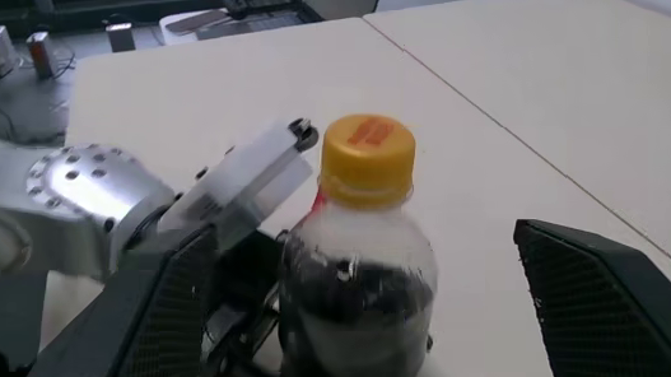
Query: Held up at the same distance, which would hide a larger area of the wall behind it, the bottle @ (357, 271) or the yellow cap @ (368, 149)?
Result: The bottle
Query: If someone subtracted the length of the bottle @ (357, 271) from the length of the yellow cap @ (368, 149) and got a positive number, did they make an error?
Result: Yes
